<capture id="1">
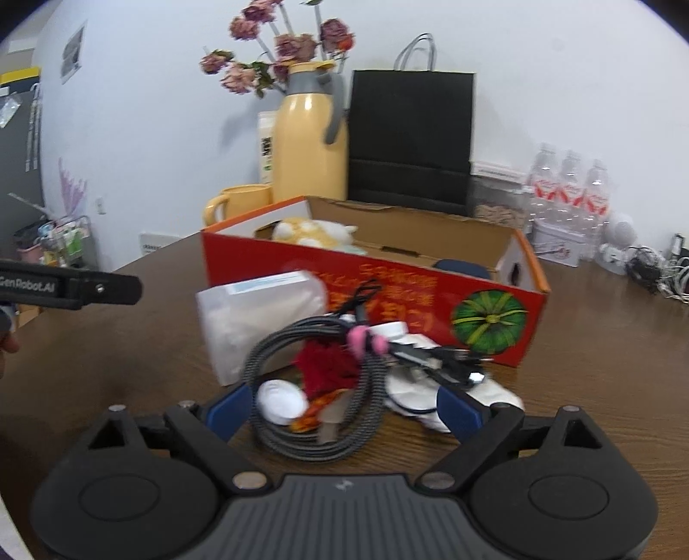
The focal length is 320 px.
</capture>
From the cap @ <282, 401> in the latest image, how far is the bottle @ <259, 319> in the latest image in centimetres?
Looks like 5.4 cm.
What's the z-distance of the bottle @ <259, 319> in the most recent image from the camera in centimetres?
It's 20.0 cm away.
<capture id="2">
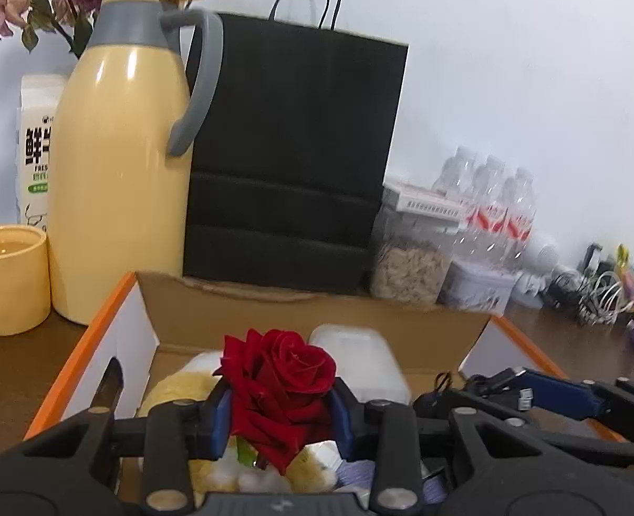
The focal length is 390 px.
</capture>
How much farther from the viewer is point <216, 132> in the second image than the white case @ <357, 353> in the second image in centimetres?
My estimate is 13.8 cm.
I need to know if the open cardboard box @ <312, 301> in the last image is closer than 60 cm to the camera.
Yep
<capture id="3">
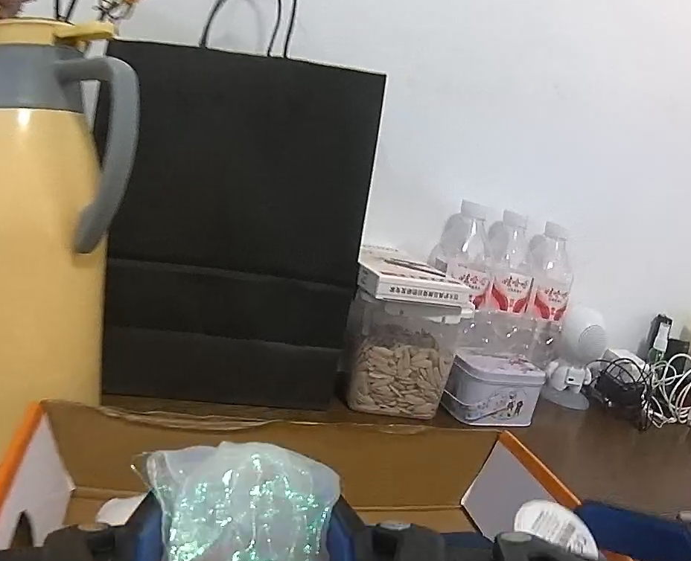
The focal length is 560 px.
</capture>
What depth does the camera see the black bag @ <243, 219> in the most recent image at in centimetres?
Roughly 48.7 cm from the viewpoint.
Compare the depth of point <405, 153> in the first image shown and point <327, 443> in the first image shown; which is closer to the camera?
Point <327, 443> in the first image shown, I think.
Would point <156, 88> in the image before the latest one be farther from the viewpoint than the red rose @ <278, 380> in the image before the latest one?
Yep
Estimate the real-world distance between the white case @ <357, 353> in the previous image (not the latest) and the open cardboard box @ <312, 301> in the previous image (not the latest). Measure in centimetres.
roughly 5.5 cm
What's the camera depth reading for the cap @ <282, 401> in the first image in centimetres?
Roughly 18.6 cm.
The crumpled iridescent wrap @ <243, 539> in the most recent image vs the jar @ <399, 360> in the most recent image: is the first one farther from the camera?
Nope
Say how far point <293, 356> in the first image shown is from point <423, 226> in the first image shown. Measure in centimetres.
I get 29.8 cm.
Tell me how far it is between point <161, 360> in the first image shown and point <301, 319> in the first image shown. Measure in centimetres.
Straight line: 13.0 cm.
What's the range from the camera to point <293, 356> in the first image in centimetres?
I'd say 22.3 cm.
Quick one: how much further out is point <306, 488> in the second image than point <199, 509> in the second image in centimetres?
It's 10.0 cm farther away.
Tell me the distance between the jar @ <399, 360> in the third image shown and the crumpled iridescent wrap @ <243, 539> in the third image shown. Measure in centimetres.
Just about 42.8 cm.
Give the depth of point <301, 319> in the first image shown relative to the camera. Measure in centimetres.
I'd say 20.7 cm.
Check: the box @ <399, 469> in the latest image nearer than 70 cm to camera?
Yep
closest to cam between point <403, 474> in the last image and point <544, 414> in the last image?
Point <403, 474> in the last image sits closer.
